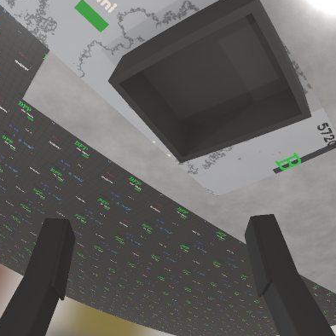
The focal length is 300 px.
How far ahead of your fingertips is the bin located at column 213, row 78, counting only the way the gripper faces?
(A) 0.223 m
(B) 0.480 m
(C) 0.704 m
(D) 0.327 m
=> (A) 0.223 m
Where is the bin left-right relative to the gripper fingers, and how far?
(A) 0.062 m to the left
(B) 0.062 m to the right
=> (B) 0.062 m to the right
